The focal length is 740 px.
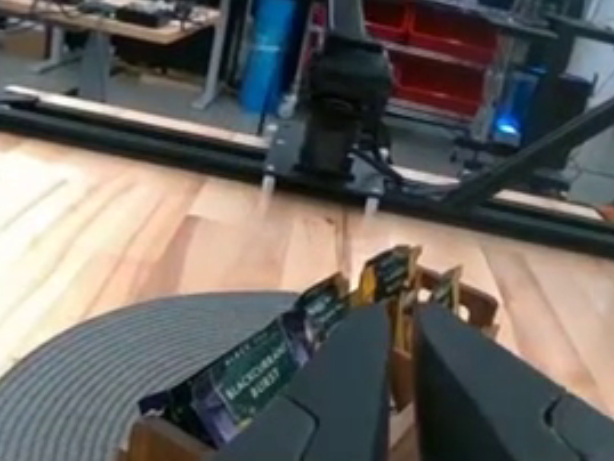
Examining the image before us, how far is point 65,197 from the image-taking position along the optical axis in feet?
2.090

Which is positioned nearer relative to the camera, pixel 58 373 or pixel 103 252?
pixel 58 373

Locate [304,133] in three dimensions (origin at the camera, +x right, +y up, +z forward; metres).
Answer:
(-0.002, 0.104, 0.788)

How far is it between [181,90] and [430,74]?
157.7 cm

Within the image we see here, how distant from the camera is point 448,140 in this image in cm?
479.0

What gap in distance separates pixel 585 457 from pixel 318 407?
2.5 centimetres

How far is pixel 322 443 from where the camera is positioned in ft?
0.214

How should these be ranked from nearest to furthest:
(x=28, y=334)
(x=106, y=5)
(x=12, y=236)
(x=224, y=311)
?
(x=28, y=334)
(x=224, y=311)
(x=12, y=236)
(x=106, y=5)

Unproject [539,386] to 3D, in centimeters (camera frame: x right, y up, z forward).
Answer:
(2.4, -1.6, 7.6)

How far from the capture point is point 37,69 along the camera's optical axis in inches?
153.12

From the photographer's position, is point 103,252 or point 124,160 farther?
point 124,160

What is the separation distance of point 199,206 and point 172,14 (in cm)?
172.0

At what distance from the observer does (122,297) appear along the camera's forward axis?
19.55 inches

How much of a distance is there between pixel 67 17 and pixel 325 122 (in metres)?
1.480

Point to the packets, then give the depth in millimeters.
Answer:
(261, 375), 292 millimeters

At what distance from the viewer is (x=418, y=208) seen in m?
0.774

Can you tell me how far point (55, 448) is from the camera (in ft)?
1.154

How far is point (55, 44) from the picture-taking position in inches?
159.93
